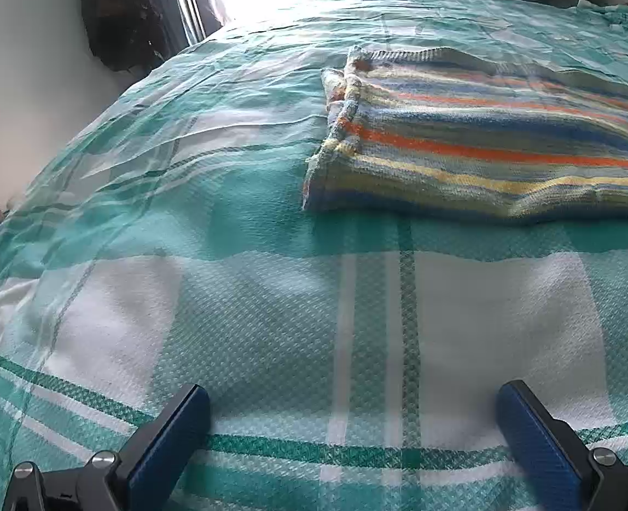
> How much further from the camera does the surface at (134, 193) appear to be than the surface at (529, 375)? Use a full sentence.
Taking the surface at (529, 375) as the reference, the surface at (134, 193) is farther away by 14.3 cm.
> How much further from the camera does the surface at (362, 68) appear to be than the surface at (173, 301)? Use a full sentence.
Taking the surface at (173, 301) as the reference, the surface at (362, 68) is farther away by 13.7 cm.
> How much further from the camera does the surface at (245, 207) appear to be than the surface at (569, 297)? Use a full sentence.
Taking the surface at (569, 297) as the reference, the surface at (245, 207) is farther away by 7.6 cm.
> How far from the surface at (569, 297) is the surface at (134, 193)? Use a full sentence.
Between the surface at (134, 193) and the surface at (569, 297), the distance is 26.8 cm.
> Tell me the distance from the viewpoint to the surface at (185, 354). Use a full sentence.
The distance from the camera to the surface at (185, 354) is 11.1 cm.
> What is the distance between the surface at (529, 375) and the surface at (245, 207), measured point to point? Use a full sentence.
A string stretched from the surface at (529, 375) to the surface at (245, 207) would measure 14.5 cm.
